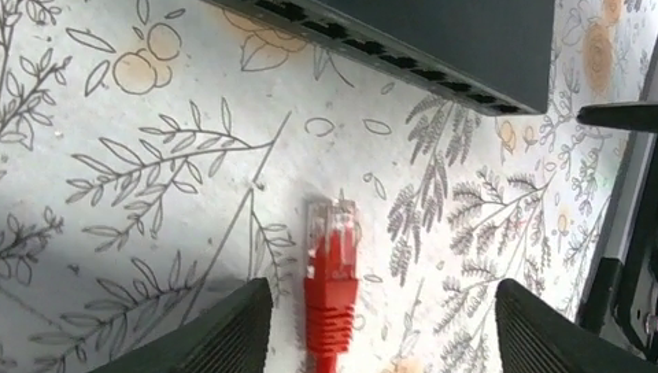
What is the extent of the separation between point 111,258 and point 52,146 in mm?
26

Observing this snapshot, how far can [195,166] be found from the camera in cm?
14.4

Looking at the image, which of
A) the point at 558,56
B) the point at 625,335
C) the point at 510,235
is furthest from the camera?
the point at 625,335

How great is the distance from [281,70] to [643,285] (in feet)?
0.939

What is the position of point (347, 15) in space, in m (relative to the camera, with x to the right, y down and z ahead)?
(0.005, -0.041, 0.143)

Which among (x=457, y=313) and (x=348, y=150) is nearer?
(x=348, y=150)

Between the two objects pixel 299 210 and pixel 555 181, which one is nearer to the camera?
pixel 299 210

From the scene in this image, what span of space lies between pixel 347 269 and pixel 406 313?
44 millimetres

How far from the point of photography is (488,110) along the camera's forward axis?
220 mm

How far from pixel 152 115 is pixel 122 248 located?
0.030 meters

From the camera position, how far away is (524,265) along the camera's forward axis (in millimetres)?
256

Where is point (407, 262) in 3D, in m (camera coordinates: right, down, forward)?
(0.027, 0.026, 0.199)

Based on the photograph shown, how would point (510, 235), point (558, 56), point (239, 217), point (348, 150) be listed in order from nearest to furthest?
point (239, 217)
point (348, 150)
point (510, 235)
point (558, 56)

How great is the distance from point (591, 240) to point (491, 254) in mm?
105

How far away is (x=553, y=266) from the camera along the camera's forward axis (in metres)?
0.275

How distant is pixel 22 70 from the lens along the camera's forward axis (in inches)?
4.69

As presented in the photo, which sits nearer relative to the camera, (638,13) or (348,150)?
(348,150)

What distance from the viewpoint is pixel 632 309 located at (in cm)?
32.6

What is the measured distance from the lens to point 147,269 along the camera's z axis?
13.6 centimetres

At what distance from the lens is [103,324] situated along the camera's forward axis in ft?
0.424

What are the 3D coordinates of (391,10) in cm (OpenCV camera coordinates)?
(1.6, -4.5, 15.3)

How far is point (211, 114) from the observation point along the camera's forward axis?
5.78 inches

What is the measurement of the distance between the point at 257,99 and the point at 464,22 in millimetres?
68
